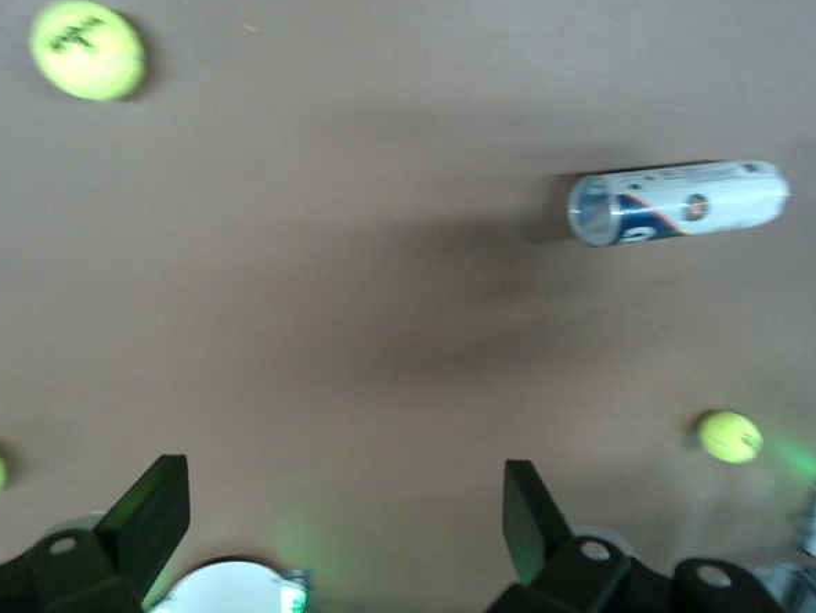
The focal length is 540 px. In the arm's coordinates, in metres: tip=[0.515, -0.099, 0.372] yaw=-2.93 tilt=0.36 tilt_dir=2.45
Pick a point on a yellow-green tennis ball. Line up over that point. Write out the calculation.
Yellow-green tennis ball: at (86, 49)
Going straight down, the gripper lands at: (277, 214)
Error right in the image ≈ -0.124 m
Error up in the image ≈ 0.143 m
Image right, in the arm's axes = (cos(yaw), sin(yaw)) = (cos(-2.93), sin(-2.93)) = (-0.978, -0.210)
Image up, in the arm's axes = (-sin(yaw), cos(yaw)) = (0.210, -0.978)
Move = error right × image right + error up × image up = -0.124 × (-0.978, -0.210) + 0.143 × (0.210, -0.978) = (0.151, -0.114) m
New position = tip + move = (0.515, -0.099) + (0.151, -0.114) = (0.666, -0.213) m
Distance to move = √(0.151² + (-0.114)²) = 0.189 m
Already lined up (within 0.02 m)? 0.189 ≥ 0.02, so no
